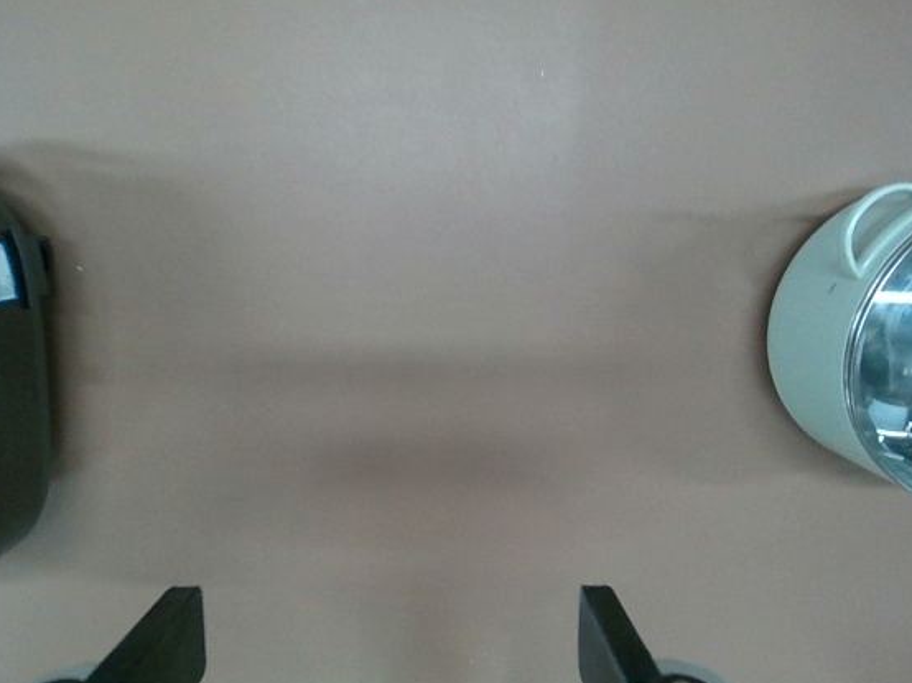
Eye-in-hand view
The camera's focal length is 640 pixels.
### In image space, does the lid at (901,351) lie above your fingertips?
yep

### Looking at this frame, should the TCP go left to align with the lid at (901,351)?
nope

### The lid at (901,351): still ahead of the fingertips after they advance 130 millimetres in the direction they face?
yep

